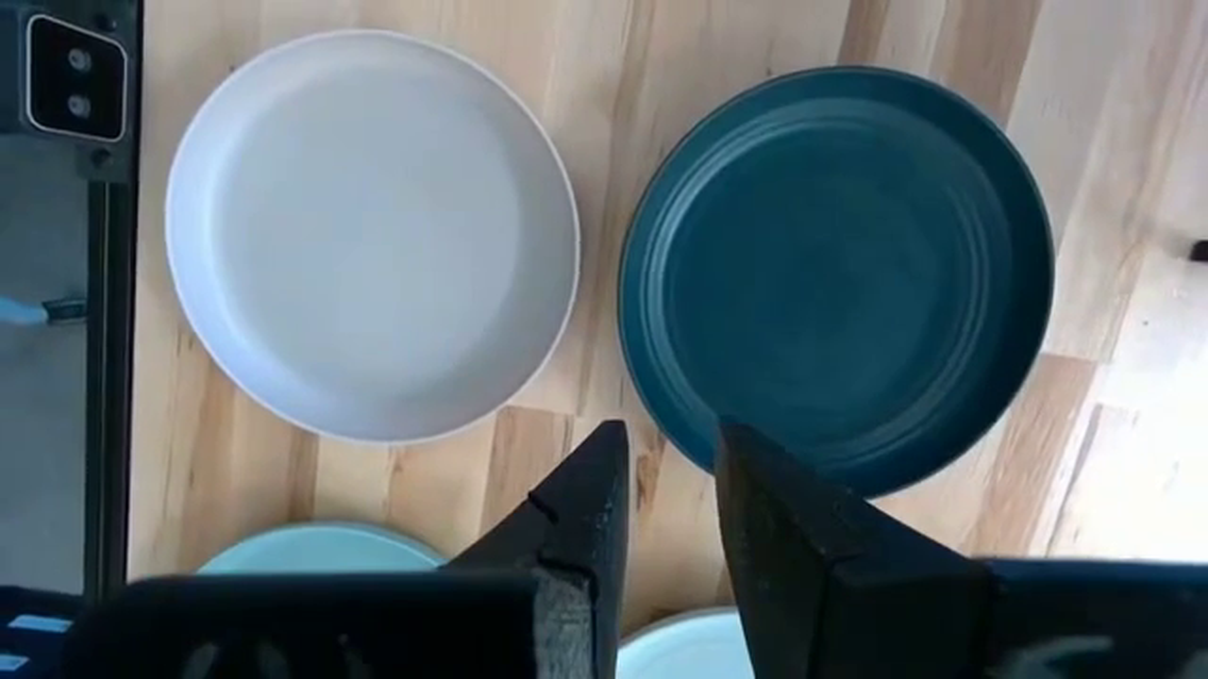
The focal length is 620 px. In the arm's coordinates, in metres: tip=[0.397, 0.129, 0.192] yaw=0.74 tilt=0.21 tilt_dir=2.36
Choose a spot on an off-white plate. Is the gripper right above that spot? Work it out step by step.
Off-white plate: pixel (369, 238)
Spot straight below the gripper: (643, 324)
Gap right in the image ≈ -0.133 m
Gap up in the image ≈ 0.039 m
Image right, in the arm's axes = (cos(yaw), sin(yaw)) = (cos(0.74), sin(0.74)) = (0.738, 0.674)
Image up, in the arm's axes = (-sin(yaw), cos(yaw)) = (-0.674, 0.738)
Move = gap right · image right + gap up · image up = -0.133 · (0.738, 0.674) + 0.039 · (-0.674, 0.738) = (-0.124, -0.061) m
Target = tip + move = (0.397, 0.129) + (-0.124, -0.061) = (0.273, 0.068) m
Distance to move = √((-0.124)² + (-0.061)²) = 0.138 m
Lined up (within 0.02 m)? 0.138 ≥ 0.02, so no
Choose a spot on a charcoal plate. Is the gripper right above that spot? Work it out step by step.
Charcoal plate: pixel (842, 274)
Spot straight below the gripper: (643, 324)
Gap right in the image ≈ 0.096 m
Gap up in the image ≈ 0.023 m
Image right, in the arm's axes = (cos(yaw), sin(yaw)) = (cos(0.74), sin(0.74)) = (0.738, 0.674)
Image up, in the arm's axes = (-sin(yaw), cos(yaw)) = (-0.674, 0.738)
Move = gap right · image right + gap up · image up = 0.096 · (0.738, 0.674) + 0.023 · (-0.674, 0.738) = (0.055, 0.082) m
Target = tip + move = (0.397, 0.129) + (0.055, 0.082) = (0.452, 0.211) m
Distance to move = √(0.055² + 0.082²) = 0.099 m
Lined up (within 0.02 m)? 0.099 ≥ 0.02, so no
